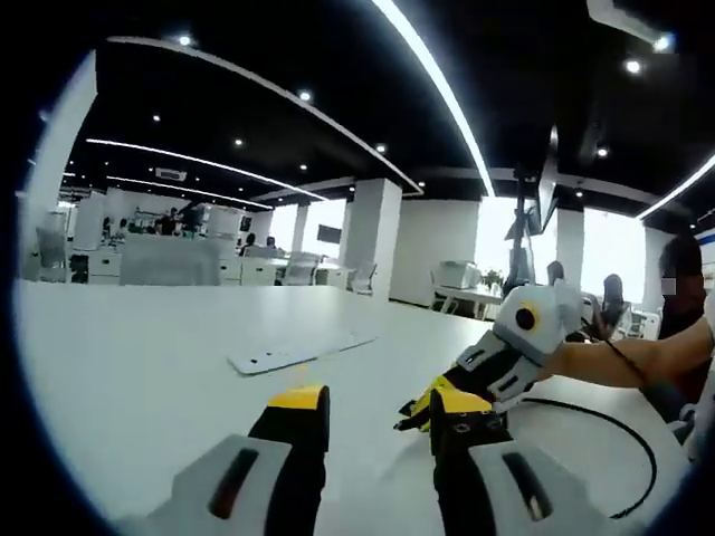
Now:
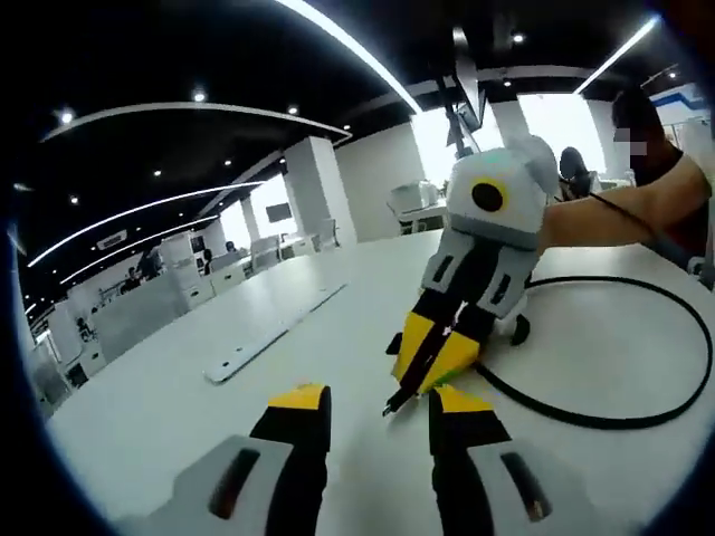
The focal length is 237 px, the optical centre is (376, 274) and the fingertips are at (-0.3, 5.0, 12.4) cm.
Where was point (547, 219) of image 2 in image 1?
[561, 350]
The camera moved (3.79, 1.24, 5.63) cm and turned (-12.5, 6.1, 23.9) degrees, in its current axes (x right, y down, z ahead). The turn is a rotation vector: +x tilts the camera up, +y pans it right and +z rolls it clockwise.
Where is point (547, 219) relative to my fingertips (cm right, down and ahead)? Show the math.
Same point in image 1: (561, 350)
Lens distortion: too large to triangulate
Depth by eye: about 19.3 cm
Right of the camera: about 17.8 cm
Down from the camera: about -5.7 cm
From the fingertips = (right, down, depth) - fingertips = (17.8, -5.7, 19.3) - (-0.3, 5.0, 12.4) = (18.1, -10.7, 6.9) cm
Would closing now pinch that exact spot? no
